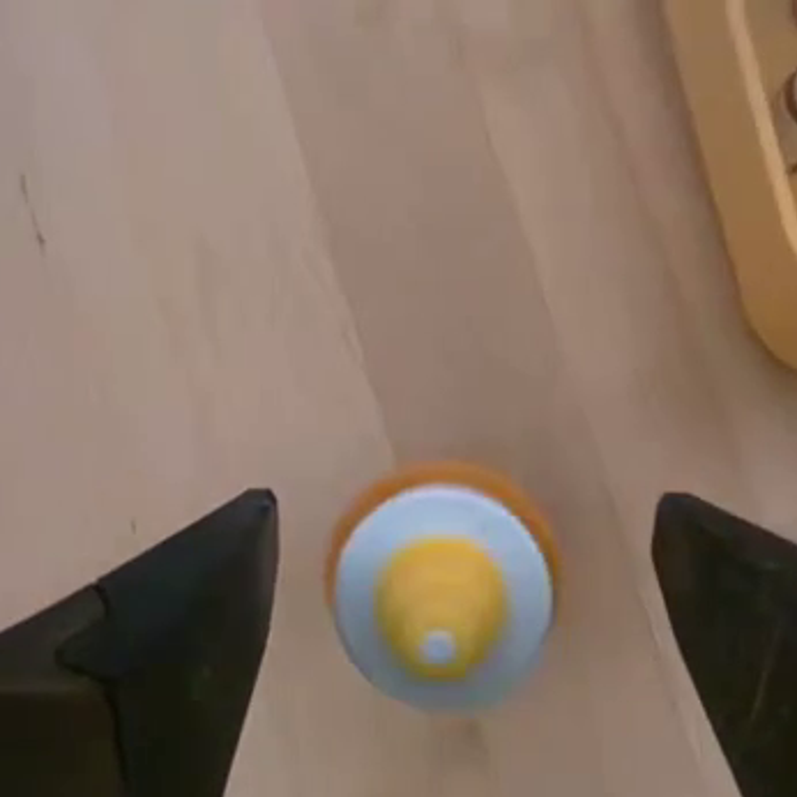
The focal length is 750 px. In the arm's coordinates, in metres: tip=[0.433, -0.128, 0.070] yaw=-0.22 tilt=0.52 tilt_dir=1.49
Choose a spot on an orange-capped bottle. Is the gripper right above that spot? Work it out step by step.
Orange-capped bottle: pixel (441, 593)
Going straight down, the gripper lands at: (477, 533)
Gap right in the image ≈ -0.005 m
Gap up in the image ≈ -0.006 m
Image right, in the arm's axes = (cos(yaw), sin(yaw)) = (cos(-0.22), sin(-0.22)) = (0.976, -0.218)
Image up, in the arm's axes = (-sin(yaw), cos(yaw)) = (0.218, 0.976)
Move = gap right × image right + gap up × image up = -0.005 × (0.976, -0.218) + (-0.006) × (0.218, 0.976) = (-0.006, -0.005) m
New position = tip + move = (0.433, -0.128) + (-0.006, -0.005) = (0.427, -0.133) m
Distance to move = √((-0.006)² + (-0.005)²) = 0.008 m
Lined up (within 0.02 m)? 0.008 < 0.02, so yes
